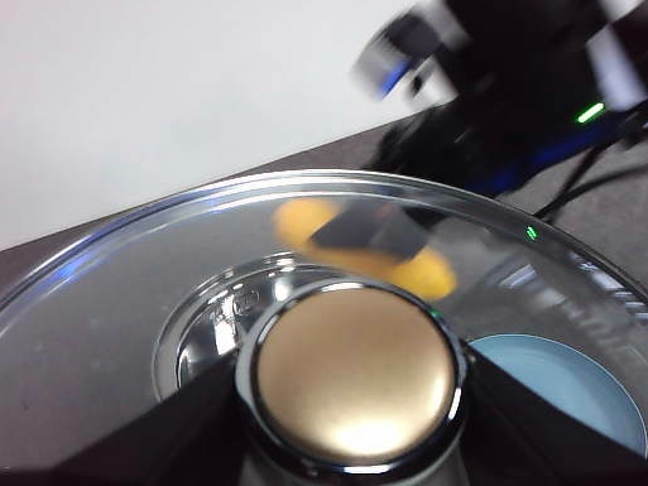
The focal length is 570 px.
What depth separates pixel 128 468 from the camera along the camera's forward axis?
0.263ft

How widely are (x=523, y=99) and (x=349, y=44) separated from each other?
715mm

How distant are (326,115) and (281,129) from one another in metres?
0.093

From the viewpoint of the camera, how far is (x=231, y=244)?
20.3 cm

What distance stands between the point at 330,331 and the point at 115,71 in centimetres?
77.3

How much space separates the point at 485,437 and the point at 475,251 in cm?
10.8

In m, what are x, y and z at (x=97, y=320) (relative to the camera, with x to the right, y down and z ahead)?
(-0.070, 0.024, 0.181)

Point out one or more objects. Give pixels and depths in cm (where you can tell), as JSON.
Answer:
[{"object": "corn", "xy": [426, 274], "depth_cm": 20.3}, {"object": "clear glass lid", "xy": [101, 283]}]

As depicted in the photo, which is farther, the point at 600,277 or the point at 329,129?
the point at 329,129

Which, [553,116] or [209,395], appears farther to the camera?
[553,116]

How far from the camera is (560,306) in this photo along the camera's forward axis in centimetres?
18.6

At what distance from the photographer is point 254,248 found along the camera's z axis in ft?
0.666

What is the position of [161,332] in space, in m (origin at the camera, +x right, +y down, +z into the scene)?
(-0.051, 0.028, 0.182)

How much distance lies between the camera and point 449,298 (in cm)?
19.8

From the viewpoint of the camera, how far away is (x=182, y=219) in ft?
0.674

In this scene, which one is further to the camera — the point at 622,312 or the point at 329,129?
the point at 329,129

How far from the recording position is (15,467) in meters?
0.151

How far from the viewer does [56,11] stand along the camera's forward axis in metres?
0.710
